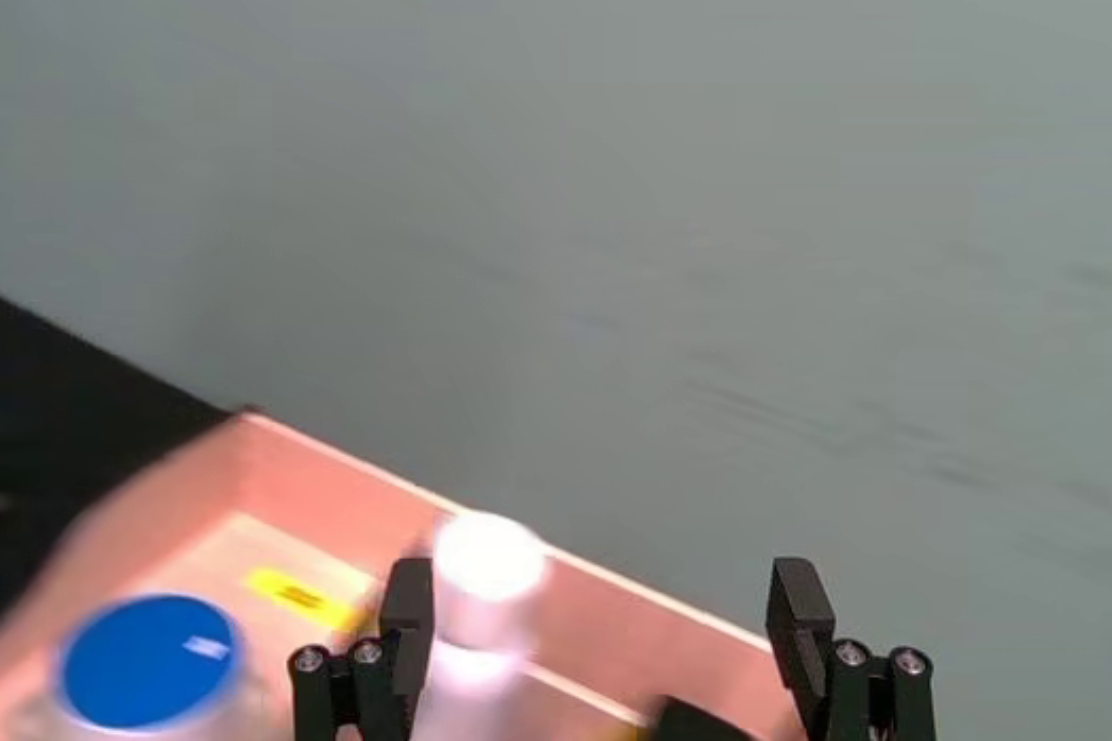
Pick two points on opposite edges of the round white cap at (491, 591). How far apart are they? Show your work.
Real size ~ 4.0 cm
Edges: (491, 514), (491, 648)
Apparent size = 648 - 514 = 134 px
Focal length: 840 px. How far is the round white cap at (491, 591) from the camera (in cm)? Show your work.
Distance = focal length * real size / apparent size = 840 * 4.0 / 134 = 25.1 cm
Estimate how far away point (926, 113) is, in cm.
39.0
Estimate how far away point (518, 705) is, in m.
0.304
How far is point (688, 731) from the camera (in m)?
0.263
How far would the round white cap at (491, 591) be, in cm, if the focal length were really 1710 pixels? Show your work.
Distance = focal length * real size / apparent size = 1710 * 4.0 / 134 = 51.0 cm
